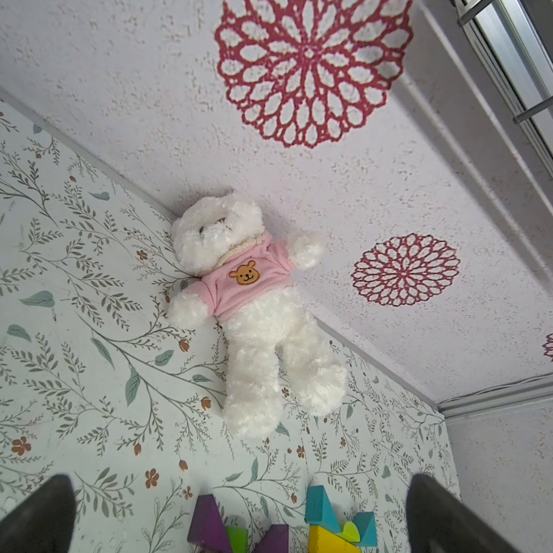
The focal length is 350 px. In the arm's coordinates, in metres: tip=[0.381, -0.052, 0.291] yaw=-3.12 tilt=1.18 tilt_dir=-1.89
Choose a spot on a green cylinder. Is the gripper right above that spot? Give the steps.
Green cylinder: at (236, 544)
Where the gripper would land: (25, 525)
Error right in the image ≈ 0.204 m
Error up in the image ≈ -0.012 m
Image right, in the arm's axes = (cos(yaw), sin(yaw)) = (cos(-3.12), sin(-3.12)) = (-1.000, -0.022)
Image up, in the arm's axes = (-sin(yaw), cos(yaw)) = (0.022, -1.000)
Move = error right × image right + error up × image up = 0.204 × (-1.000, -0.022) + (-0.012) × (0.022, -1.000) = (-0.204, 0.008) m
Goal = tip + move = (0.381, -0.052) + (-0.204, 0.008) = (0.177, -0.044) m
Distance to move = √((-0.204)² + 0.008²) = 0.204 m
Lined up (within 0.02 m)? 0.204 ≥ 0.02, so no
